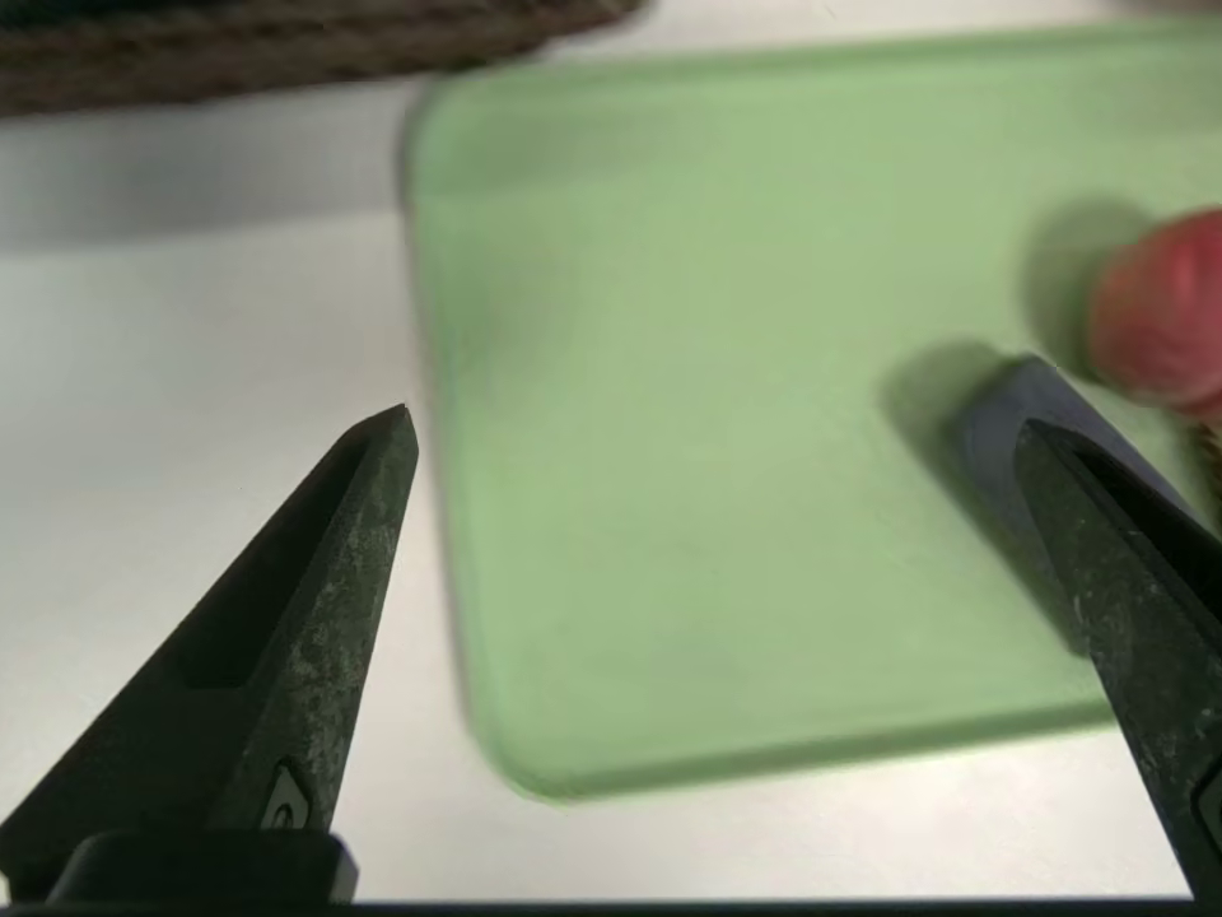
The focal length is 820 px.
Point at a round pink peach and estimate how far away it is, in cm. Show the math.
Position in the image: (1217, 294)
Edge pixels: (1214, 209), (1214, 418)
Size in the image = 418 - 209 = 209 px
Real size ~ 7.0 cm
Depth = focal length * real size / size in the image = 820 * 7.0 / 209 = 27.5 cm
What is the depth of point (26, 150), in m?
0.298
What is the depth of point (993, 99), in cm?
31.8
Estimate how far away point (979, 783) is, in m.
0.321
